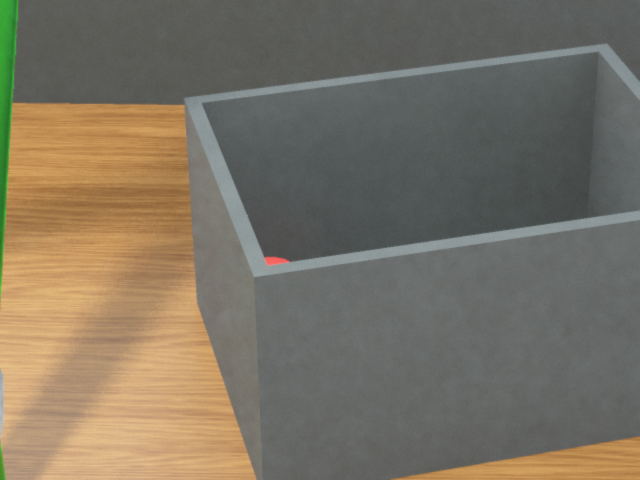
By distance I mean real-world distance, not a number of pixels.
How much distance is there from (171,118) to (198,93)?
0.190 meters

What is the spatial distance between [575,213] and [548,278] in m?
0.344

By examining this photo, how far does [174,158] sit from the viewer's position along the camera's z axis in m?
2.010

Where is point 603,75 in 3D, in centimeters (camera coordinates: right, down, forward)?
(26.1, -15.2, 171.6)

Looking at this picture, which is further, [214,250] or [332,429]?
[214,250]

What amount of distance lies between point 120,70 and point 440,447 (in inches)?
34.66

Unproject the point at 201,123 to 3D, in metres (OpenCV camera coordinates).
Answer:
(-0.103, -0.101, 1.615)

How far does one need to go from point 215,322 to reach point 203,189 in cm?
12.7

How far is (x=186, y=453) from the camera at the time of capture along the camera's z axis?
1582 mm

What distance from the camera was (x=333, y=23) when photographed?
2.210 meters

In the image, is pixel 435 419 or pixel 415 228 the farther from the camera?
pixel 415 228

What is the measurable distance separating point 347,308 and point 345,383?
0.072 m

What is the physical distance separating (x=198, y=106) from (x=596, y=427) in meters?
0.444

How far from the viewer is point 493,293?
4.829 feet

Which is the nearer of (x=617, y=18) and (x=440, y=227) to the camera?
(x=440, y=227)

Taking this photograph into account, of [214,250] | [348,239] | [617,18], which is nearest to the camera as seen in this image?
[214,250]

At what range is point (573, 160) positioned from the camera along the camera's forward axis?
1776mm

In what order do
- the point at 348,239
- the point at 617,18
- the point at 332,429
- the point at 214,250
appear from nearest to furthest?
the point at 332,429
the point at 214,250
the point at 348,239
the point at 617,18

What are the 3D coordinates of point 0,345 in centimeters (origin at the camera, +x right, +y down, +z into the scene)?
(-29.5, 9.8, 172.1)

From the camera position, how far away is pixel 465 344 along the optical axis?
149.2cm

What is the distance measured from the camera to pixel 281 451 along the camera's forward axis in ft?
4.934

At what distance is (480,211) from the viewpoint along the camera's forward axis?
1781 mm

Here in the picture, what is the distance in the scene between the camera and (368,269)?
56.33 inches
